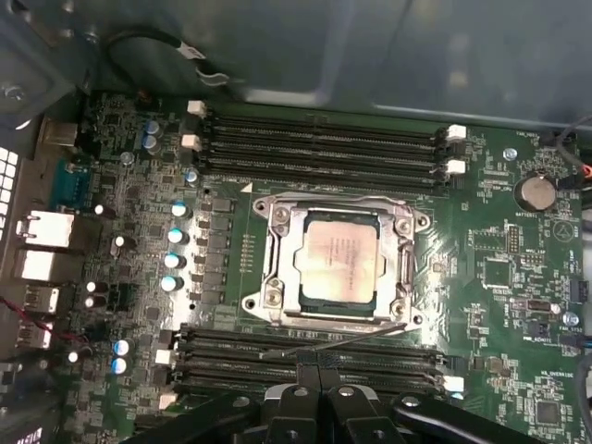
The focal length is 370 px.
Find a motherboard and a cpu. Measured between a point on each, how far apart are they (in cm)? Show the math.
Motherboard: at (499, 278), depth ≈ 21.1 cm
Cpu: at (341, 258), depth ≈ 20.4 cm
Offset across the image ≈ 9.4 cm
Depth offset = 21.1 − 20.4 = 0.7 cm
Total distance = √(offset across the image² + depth offset²) = √(9.4² + 0.7²) = 9.4 cm
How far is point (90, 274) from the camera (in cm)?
20.7
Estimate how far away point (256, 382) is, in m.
0.196
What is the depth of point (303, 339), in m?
0.203
